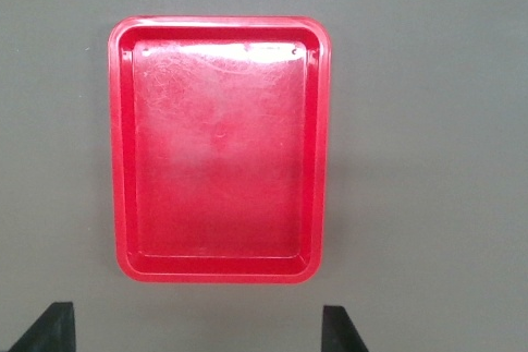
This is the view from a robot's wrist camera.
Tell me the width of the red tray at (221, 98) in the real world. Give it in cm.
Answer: 26.3 cm.
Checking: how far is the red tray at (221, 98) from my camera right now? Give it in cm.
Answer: 53.6 cm.
